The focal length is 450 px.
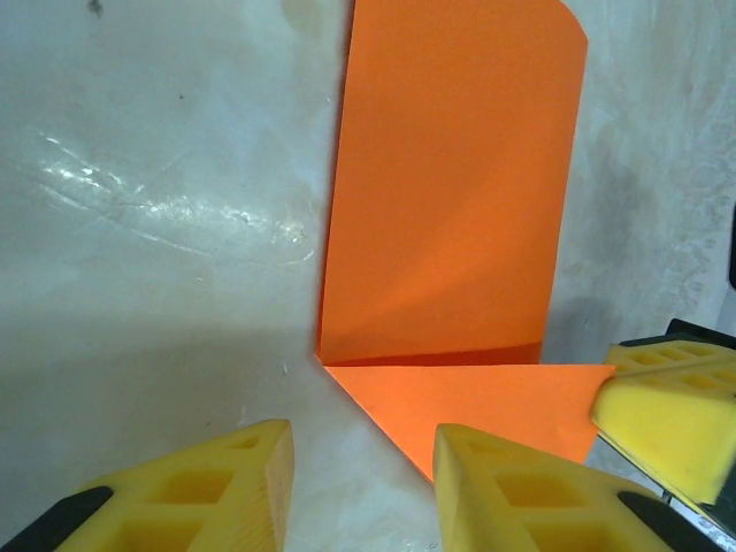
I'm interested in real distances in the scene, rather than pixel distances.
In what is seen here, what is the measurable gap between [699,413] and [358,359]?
0.332ft

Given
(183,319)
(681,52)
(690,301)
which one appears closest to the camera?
(183,319)

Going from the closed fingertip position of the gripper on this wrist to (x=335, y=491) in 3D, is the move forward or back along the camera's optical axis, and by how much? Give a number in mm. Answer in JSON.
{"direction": "forward", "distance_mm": 31}

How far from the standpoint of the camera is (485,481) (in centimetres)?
6.7

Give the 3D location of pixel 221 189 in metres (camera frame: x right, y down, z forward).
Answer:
(-0.026, -0.017, 0.083)

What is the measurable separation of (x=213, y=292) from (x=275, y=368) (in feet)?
0.080

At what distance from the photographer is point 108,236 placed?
72mm

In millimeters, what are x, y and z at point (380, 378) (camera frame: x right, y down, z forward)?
(5, 25, 116)

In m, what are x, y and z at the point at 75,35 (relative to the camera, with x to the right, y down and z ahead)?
(-0.040, -0.035, 0.063)

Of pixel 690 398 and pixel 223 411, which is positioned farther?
pixel 690 398

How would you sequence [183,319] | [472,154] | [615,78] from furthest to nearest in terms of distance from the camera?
1. [615,78]
2. [472,154]
3. [183,319]

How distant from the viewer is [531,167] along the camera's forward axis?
0.154 metres

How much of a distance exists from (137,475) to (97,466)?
17 millimetres

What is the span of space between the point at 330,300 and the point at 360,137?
0.038 metres

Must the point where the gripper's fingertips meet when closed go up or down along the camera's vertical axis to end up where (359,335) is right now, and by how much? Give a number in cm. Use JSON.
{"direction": "up", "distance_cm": 2.0}

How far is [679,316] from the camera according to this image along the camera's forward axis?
380 mm

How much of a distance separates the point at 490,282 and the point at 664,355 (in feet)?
0.255

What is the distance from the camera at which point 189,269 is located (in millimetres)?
83

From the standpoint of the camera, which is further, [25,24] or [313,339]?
[313,339]

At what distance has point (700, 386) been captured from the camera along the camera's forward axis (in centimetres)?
14.3

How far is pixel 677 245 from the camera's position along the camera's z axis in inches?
12.66

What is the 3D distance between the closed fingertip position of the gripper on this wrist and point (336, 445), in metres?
0.030

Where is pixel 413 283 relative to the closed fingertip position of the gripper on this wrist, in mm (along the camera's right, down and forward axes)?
(13, -33, 28)

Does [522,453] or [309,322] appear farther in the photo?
[309,322]

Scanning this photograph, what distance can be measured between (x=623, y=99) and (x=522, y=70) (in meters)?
0.090

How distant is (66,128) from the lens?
0.065 metres

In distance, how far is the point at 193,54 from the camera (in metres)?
0.074
